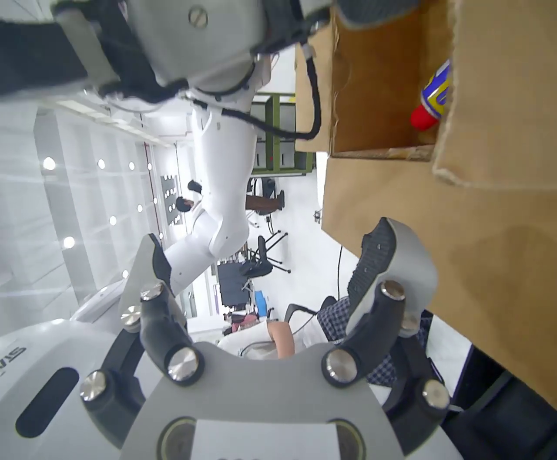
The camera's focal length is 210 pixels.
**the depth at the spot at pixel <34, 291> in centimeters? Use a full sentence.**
Looking through the camera, the spot at pixel <34, 291> is about 335.0 cm away.

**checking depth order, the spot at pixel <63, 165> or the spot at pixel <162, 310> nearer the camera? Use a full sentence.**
For the spot at pixel <63, 165> versus the spot at pixel <162, 310>, closer to the camera is the spot at pixel <162, 310>.

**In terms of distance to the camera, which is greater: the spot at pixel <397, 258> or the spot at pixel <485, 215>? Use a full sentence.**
Ranking the spot at pixel <397, 258> and the spot at pixel <485, 215> by depth, the farther comes out as the spot at pixel <485, 215>.

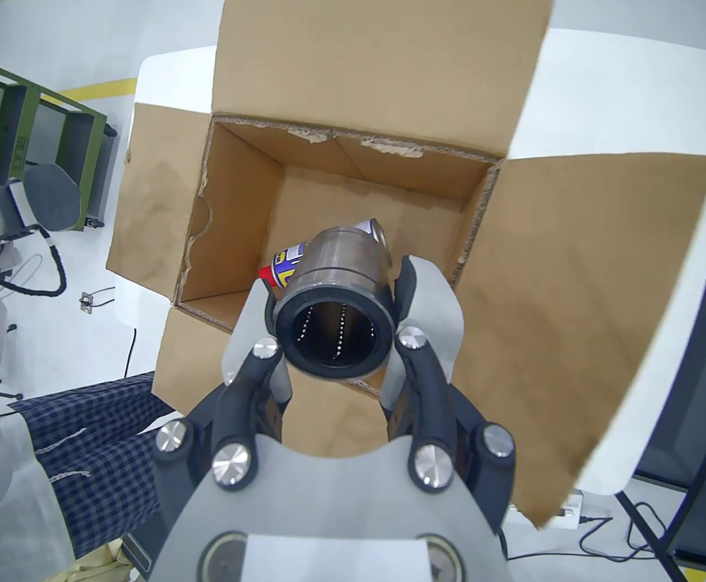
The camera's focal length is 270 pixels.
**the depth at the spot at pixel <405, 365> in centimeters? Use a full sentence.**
Looking through the camera, the spot at pixel <405, 365> is about 8.5 cm away.

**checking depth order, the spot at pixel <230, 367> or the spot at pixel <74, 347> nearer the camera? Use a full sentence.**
For the spot at pixel <230, 367> versus the spot at pixel <74, 347>, closer to the camera is the spot at pixel <230, 367>.

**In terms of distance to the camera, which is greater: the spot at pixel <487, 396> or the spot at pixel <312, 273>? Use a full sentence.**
Ranking the spot at pixel <487, 396> and the spot at pixel <312, 273> by depth, the farther comes out as the spot at pixel <487, 396>.

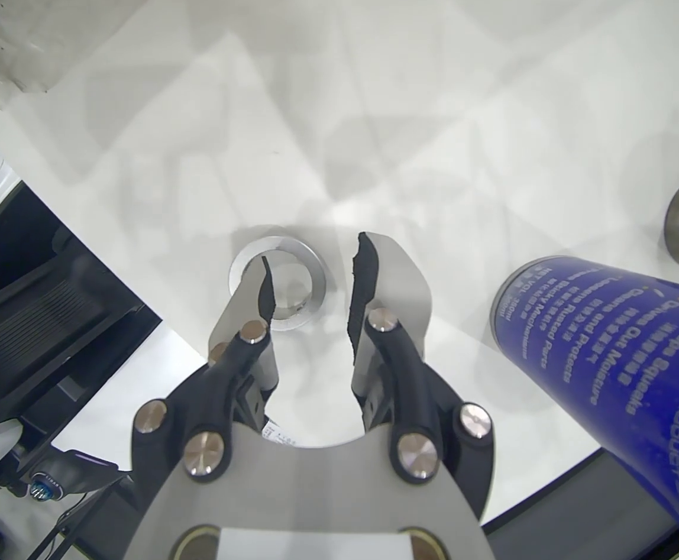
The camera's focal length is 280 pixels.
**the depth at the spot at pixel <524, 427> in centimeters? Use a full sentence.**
Looking through the camera, the spot at pixel <524, 427> is about 18.1 cm away.

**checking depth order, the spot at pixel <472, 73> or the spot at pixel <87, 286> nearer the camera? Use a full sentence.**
For the spot at pixel <472, 73> versus the spot at pixel <87, 286>, closer to the camera is the spot at pixel <472, 73>.

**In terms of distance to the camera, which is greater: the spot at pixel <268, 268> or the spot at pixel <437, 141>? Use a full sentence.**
Ranking the spot at pixel <268, 268> and the spot at pixel <437, 141> by depth, the farther comes out as the spot at pixel <437, 141>.

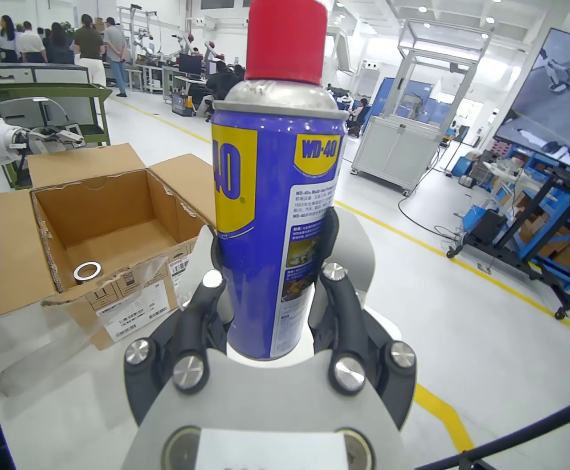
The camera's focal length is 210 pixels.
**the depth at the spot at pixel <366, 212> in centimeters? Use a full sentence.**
Looking through the camera, the spot at pixel <366, 212> is about 235.8 cm away.

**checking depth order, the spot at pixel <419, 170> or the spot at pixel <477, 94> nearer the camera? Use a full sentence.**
For the spot at pixel <419, 170> versus the spot at pixel <477, 94>, closer to the camera is the spot at pixel <419, 170>.

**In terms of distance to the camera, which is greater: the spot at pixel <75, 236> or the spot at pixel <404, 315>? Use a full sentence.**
Ranking the spot at pixel <75, 236> and the spot at pixel <404, 315> by depth, the farther comes out as the spot at pixel <404, 315>.

